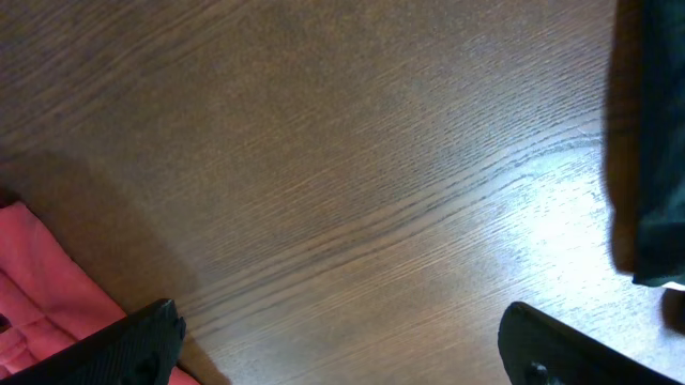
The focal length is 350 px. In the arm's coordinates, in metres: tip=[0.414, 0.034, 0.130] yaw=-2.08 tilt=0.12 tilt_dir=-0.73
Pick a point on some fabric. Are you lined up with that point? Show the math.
Fabric: at (56, 306)
Going straight down, the gripper lands at: (334, 181)
Error right in the picture ≈ -0.169 m
Error up in the picture ≈ -0.068 m
Picture right, in the arm's axes = (cos(yaw), sin(yaw)) = (cos(-2.08), sin(-2.08)) = (-0.487, -0.873)
Picture up, in the arm's axes = (-sin(yaw), cos(yaw)) = (0.873, -0.487)
Move = error right × picture right + error up × picture up = -0.169 × (-0.487, -0.873) + (-0.068) × (0.873, -0.487) = (0.023, 0.181) m
Target = tip + move = (0.414, 0.034) + (0.023, 0.181) = (0.437, 0.215) m
Length of the move = √(0.023² + 0.181²) = 0.182 m
Lined up (within 0.02 m)? 0.182 ≥ 0.02, so no
